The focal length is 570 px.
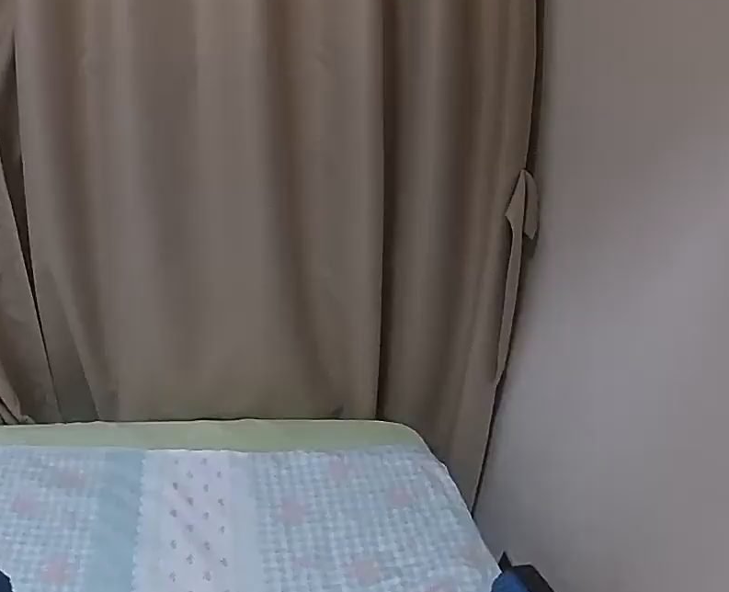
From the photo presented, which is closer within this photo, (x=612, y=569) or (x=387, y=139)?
(x=612, y=569)

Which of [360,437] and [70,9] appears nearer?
[70,9]

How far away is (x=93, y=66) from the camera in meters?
0.81

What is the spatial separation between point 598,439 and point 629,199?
35.2 centimetres

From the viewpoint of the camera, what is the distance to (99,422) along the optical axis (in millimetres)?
960

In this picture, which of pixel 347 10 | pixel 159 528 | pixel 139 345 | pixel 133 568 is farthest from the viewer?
pixel 139 345

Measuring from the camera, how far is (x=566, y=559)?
32.10 inches

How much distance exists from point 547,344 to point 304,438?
46.0cm

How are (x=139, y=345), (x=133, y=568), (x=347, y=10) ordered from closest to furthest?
1. (x=133, y=568)
2. (x=347, y=10)
3. (x=139, y=345)

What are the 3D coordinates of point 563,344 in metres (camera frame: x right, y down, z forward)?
(0.331, 0.067, 0.904)

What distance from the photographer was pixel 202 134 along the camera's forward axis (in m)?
0.88

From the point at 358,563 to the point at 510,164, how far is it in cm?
69.3

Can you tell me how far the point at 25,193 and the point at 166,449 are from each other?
1.704 feet

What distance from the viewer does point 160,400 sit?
100.6cm

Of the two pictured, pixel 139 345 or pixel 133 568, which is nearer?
pixel 133 568

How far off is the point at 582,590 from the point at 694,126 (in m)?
0.68

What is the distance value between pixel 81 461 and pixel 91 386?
0.20 m

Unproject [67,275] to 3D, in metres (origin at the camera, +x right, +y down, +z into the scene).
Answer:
(-0.513, -0.052, 0.904)

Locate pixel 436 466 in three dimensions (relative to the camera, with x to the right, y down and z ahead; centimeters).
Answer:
(13.0, 28.9, 95.4)

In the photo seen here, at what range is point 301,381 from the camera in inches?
41.25

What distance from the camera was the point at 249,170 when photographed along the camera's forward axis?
0.90 metres

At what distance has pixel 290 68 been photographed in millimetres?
896

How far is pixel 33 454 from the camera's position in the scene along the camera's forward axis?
0.83 m
